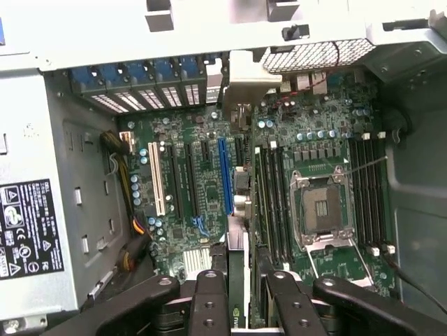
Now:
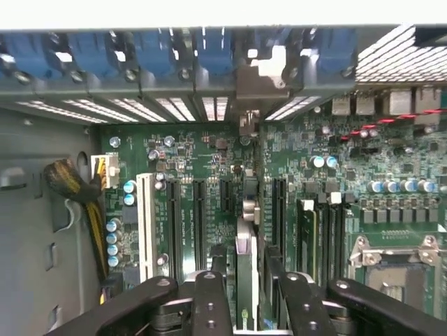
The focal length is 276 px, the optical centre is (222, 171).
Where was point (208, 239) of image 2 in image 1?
[197, 182]
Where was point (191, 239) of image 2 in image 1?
[186, 183]
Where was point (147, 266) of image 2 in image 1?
[160, 201]
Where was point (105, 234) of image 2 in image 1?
[130, 184]
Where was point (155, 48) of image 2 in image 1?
[162, 63]
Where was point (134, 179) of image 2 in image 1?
[145, 147]
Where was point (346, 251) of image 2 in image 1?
[287, 181]
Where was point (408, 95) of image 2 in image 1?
[307, 78]
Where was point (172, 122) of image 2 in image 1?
[167, 109]
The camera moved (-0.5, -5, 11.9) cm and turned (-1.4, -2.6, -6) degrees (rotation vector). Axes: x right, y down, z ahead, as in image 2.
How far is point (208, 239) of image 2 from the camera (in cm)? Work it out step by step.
Same point in image 1: (197, 182)
Lens distortion: small
With the camera's turn undone = (197, 182) rotated by (1.4, 2.6, 6) degrees = (209, 173)
Disparity in y = 173 - 239 = -66 px
Pixels from centre = 173 - 171 = 2 px
Depth = (focal length * move down - pixels from centre * move ahead) / disparity = (276 * (-5) - 2 * 11.9) / (-66) = (-1380 - 23.8) / (-66) = -1403.8 / (-66) = 21.3 cm
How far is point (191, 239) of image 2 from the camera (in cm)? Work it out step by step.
Same point in image 1: (186, 183)
Lens distortion: small
With the camera's turn undone = (186, 183) rotated by (1.4, 2.6, 6) degrees = (198, 173)
Disparity in y = 173 - 239 = -66 px
Pixels from centre = 173 - 171 = 2 px
Depth = (focal length * move down - pixels from centre * move ahead) / disparity = (276 * (-5) - 2 * 11.9) / (-66) = (-1380 - 23.8) / (-66) = -1403.8 / (-66) = 21.3 cm
